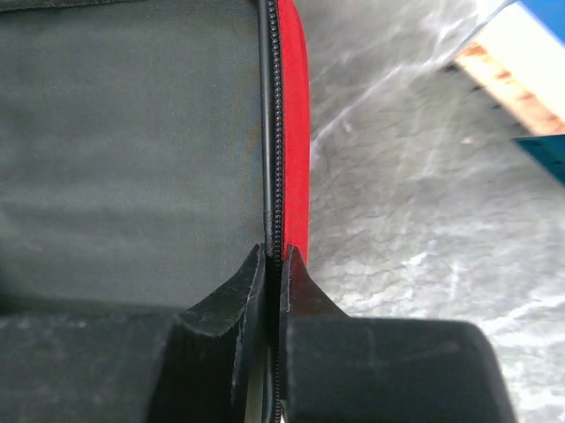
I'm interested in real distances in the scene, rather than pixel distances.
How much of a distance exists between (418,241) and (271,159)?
0.475 ft

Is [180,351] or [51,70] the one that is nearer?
[180,351]

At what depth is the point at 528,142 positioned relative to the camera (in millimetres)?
203

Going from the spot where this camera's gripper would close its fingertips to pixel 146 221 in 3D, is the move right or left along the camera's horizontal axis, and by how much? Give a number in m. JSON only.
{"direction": "left", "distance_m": 0.091}

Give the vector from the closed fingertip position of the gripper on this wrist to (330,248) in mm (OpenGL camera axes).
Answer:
(34, -9, -95)

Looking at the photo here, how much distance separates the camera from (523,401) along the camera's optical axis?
0.247 meters

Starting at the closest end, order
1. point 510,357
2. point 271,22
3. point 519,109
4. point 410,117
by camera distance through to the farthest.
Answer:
point 271,22, point 519,109, point 410,117, point 510,357

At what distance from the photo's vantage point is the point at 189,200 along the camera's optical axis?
219 mm

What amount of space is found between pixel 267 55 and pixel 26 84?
202mm

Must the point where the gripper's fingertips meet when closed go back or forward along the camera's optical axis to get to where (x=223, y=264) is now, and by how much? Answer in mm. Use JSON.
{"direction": "forward", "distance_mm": 69}

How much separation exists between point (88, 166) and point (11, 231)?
87mm

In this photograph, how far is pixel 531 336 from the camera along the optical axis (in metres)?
0.238

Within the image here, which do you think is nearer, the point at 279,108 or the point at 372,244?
the point at 279,108

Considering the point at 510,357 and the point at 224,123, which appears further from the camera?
the point at 510,357

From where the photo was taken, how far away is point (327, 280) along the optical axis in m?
0.249

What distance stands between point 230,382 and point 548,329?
26.4 centimetres

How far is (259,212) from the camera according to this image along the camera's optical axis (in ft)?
0.670

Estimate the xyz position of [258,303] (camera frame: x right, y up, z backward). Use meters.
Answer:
(-0.008, -0.023, -0.085)

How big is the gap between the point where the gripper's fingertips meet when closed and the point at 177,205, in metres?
0.101

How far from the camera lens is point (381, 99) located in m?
0.222

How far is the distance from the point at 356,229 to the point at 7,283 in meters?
0.271

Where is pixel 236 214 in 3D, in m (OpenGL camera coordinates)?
(-0.032, -0.003, -0.210)

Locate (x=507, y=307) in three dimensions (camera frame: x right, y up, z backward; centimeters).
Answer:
(15.0, -6.7, -23.7)

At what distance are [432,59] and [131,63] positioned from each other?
189 millimetres

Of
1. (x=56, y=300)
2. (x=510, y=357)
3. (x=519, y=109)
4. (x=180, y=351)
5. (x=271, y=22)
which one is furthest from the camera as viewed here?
(x=56, y=300)

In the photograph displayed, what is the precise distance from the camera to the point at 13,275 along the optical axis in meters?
0.265

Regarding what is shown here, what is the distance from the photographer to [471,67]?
0.583 feet
